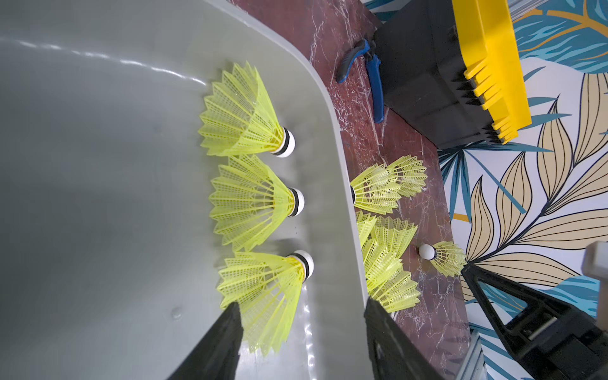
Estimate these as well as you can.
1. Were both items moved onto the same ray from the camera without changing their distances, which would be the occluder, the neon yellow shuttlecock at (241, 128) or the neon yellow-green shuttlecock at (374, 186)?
the neon yellow shuttlecock
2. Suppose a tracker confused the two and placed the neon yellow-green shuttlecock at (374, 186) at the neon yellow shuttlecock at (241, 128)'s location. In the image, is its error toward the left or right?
left
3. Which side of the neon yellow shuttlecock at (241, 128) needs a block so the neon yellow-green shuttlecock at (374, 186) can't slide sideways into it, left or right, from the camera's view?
right
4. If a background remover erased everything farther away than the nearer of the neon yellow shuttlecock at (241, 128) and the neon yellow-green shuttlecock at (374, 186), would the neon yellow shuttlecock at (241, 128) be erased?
no
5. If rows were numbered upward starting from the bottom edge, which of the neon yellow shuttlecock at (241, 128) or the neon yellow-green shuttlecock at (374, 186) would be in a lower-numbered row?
the neon yellow-green shuttlecock
